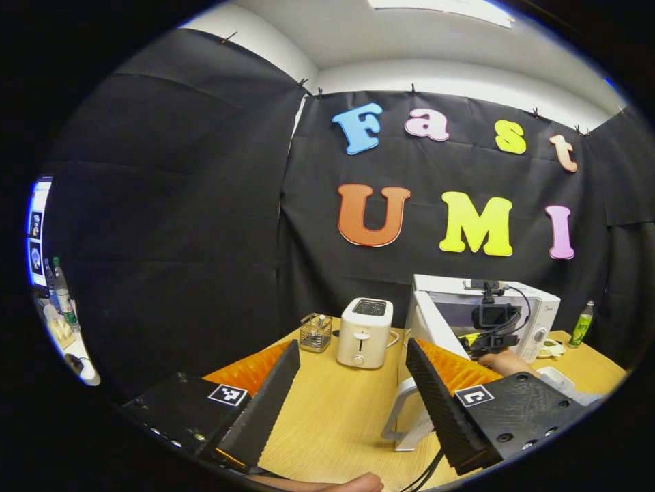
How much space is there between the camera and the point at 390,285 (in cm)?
86.9

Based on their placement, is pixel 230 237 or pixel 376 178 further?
pixel 376 178

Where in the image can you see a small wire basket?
(315, 331)

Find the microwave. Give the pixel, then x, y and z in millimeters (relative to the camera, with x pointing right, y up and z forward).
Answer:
(533,305), at (496, -168, 336)

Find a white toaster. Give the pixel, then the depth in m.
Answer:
(364, 333), 0.449 m

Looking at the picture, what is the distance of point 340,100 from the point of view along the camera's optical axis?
98.0 centimetres

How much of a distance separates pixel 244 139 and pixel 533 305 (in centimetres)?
120.2

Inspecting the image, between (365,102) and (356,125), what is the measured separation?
0.192 meters

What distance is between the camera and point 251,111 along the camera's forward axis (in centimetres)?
77.7

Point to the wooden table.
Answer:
(335,417)

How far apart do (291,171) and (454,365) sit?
1.096 meters

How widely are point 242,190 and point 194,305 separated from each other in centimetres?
54.9

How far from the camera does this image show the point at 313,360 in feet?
1.611

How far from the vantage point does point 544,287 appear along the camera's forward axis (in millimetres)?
595

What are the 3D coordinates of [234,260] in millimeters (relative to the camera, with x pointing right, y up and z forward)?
(-382, -62, 832)

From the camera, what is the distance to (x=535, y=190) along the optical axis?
64.1cm

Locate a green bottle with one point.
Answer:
(582, 323)

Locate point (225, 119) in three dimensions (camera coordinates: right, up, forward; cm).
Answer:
(-45.1, 58.6, 69.3)

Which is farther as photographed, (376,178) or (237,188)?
(376,178)

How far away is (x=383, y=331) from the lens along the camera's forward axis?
1.462ft

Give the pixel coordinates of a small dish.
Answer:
(550, 351)

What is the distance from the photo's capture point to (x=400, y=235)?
0.872 meters
